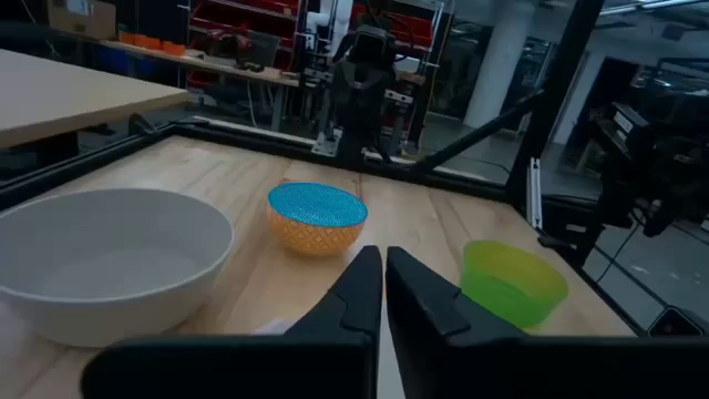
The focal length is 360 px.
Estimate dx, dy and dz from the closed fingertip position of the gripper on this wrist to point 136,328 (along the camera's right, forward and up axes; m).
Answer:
(-0.165, 0.140, -0.069)

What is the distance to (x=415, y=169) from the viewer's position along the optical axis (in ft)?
2.592

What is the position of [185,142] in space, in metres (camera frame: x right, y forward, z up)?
(-0.346, 0.719, 0.121)

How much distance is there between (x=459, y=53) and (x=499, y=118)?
4.309 metres

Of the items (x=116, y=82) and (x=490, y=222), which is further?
(x=116, y=82)

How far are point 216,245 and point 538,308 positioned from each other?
0.340 meters

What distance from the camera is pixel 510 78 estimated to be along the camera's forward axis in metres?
4.593

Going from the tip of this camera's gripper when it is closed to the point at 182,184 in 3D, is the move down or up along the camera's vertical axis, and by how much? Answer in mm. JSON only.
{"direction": "up", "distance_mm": 47}

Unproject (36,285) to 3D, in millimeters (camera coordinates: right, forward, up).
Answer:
(-266, 294, -69)

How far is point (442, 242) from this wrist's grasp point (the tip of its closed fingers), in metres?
0.457

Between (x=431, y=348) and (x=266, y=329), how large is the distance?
26.7cm

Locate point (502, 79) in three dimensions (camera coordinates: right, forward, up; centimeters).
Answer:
(187.8, 461.9, 159.6)

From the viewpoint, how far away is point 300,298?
0.358 meters

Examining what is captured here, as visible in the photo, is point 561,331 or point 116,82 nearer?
point 561,331

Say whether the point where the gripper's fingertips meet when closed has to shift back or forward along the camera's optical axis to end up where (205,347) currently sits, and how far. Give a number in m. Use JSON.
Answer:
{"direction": "back", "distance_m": 0.074}

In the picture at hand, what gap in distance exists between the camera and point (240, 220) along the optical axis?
47.6cm

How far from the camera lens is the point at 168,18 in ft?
12.151

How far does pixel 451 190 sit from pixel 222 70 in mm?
2569

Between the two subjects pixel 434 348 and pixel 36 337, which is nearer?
pixel 434 348

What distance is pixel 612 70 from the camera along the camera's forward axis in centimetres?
435.0

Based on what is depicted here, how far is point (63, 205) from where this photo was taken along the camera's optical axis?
31.7cm

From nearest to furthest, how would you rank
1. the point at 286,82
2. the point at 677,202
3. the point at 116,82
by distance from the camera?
1. the point at 677,202
2. the point at 116,82
3. the point at 286,82

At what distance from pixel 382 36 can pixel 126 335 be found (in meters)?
0.505

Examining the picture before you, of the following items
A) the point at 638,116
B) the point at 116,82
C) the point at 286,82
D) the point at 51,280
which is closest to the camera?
the point at 51,280

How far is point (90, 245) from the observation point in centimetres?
34.5

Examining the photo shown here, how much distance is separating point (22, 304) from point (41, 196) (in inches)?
11.19

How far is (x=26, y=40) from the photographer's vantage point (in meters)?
2.939
